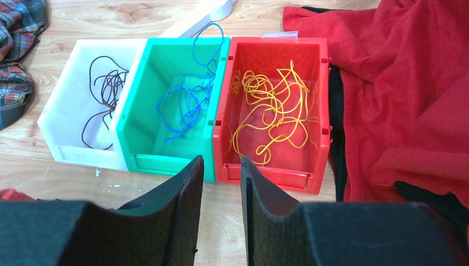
Suppose someone pokes the red garment near x=399, y=46 so it slides left in the picture; does it go toward the centre or away from the centre of the frame? Answer: toward the centre
Which way should the wrist camera pan, left or right, to bring the white plastic bin near x=72, y=105 to the middle of the image? Answer: left
